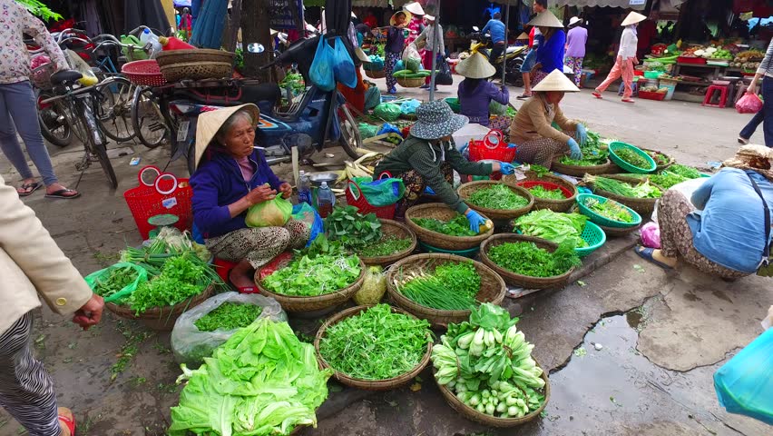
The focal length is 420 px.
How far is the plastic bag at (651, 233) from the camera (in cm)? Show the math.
Endpoints: (650, 220), (650, 247)
Actual size: about 25.2 cm
Apparent size = 247 - 220 = 27 px
Distance from the camera = focal length * actual size / apparent size = 420 * 25.2 / 27 = 392.0 cm
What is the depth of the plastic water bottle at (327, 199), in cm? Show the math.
Endpoints: (324, 181), (324, 218)
Actual size: about 32.1 cm
Apparent size = 218 - 181 = 37 px
Distance from the camera = focal length * actual size / apparent size = 420 * 32.1 / 37 = 364.4 cm
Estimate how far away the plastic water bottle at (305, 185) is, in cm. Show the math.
Endpoints: (302, 170), (305, 202)
Actual size: about 29.9 cm
Apparent size = sqrt((305 - 302)^2 + (202 - 170)^2) = 32 px
Distance from the camera = focal length * actual size / apparent size = 420 * 29.9 / 32 = 392.4 cm
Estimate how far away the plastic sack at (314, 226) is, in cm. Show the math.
Endpoints: (293, 205), (310, 244)
Actual size: about 33.9 cm
Apparent size = sqrt((310 - 293)^2 + (244 - 205)^2) = 43 px
Distance from the camera = focal length * actual size / apparent size = 420 * 33.9 / 43 = 331.1 cm
